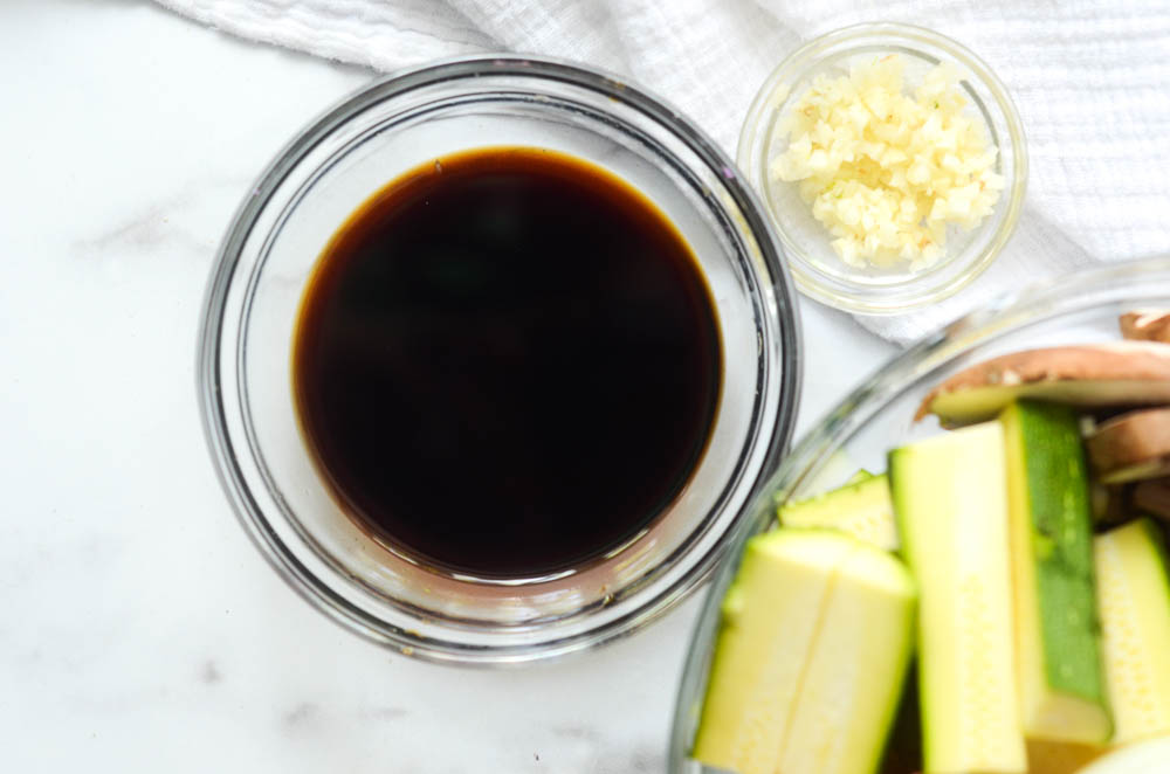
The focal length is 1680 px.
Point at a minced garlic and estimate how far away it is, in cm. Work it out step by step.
Location: (889, 161)
Endpoints: (791, 108), (983, 218)
Apparent size = √((983 - 791)² + (218 - 108)²) = 221 px
True size ≈ 4.5 cm
Depth = focal length · true size / apparent size = 1680 · 4.5 / 221 = 34.2 cm
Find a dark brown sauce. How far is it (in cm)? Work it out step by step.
Location: (507, 363)
Endpoints: (391, 545), (619, 180)
Apparent size = √((619 - 391)² + (545 - 180)²) = 430 px
True size ≈ 8.6 cm
Depth = focal length · true size / apparent size = 1680 · 8.6 / 430 = 33.6 cm
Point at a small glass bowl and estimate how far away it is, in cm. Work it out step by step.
Location: (291, 257)
Endpoints: (357, 631), (619, 80)
Apparent size = √((619 - 357)² + (631 - 80)²) = 610 px
True size ≈ 12.1 cm
Depth = focal length · true size / apparent size = 1680 · 12.1 / 610 = 33.3 cm
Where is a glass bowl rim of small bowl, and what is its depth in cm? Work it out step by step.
Location: (725, 208)
Endpoints: (248, 531), (749, 189)
Apparent size = √((749 - 248)² + (531 - 189)²) = 607 px
True size ≈ 11.7 cm
Depth = focal length · true size / apparent size = 1680 · 11.7 / 607 = 32.4 cm
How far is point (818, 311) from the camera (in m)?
0.35
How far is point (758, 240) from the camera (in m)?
0.32
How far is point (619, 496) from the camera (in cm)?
33.7
